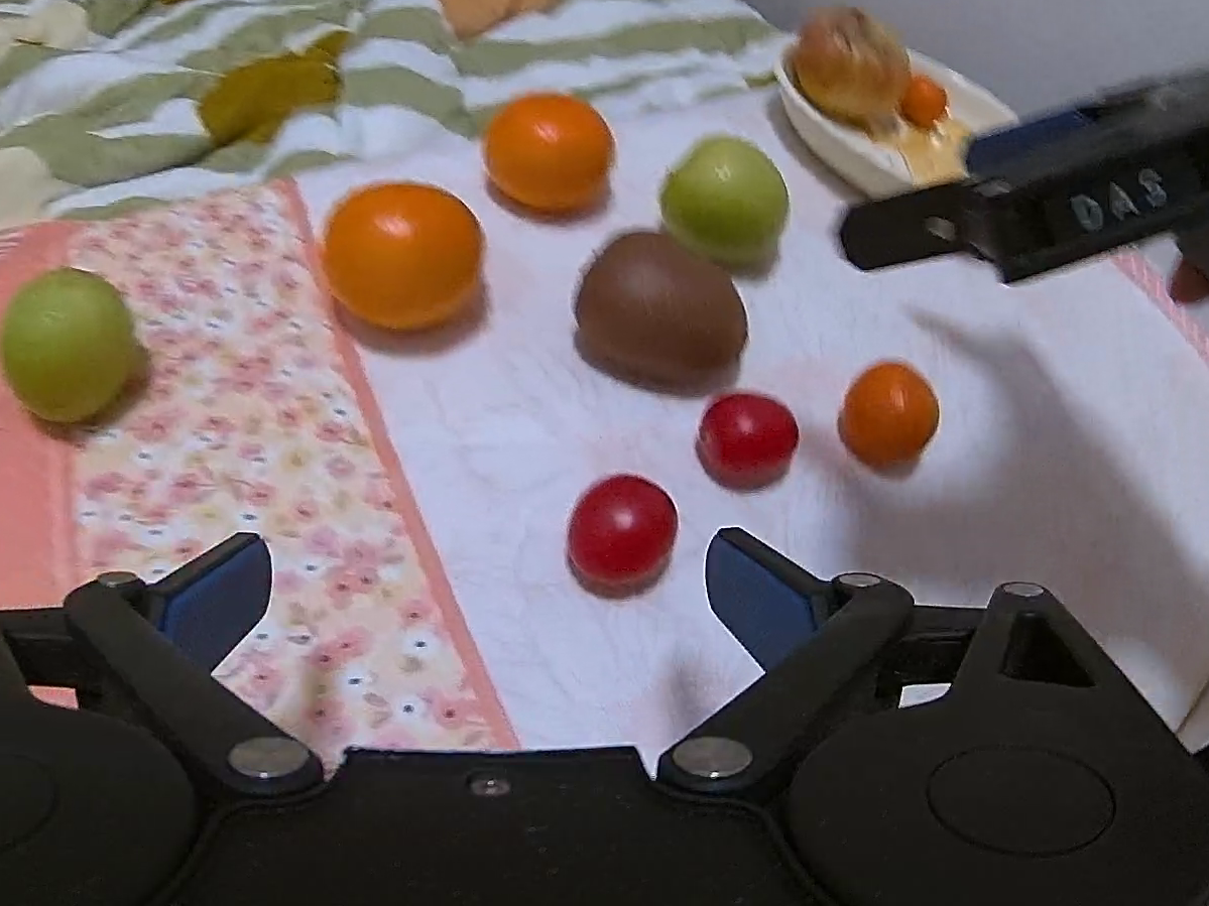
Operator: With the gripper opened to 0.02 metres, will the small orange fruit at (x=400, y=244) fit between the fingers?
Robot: no
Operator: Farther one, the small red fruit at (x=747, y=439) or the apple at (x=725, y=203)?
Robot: apple
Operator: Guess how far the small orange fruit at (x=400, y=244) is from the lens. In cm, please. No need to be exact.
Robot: 25
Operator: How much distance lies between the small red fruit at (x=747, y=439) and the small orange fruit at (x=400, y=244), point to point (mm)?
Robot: 130
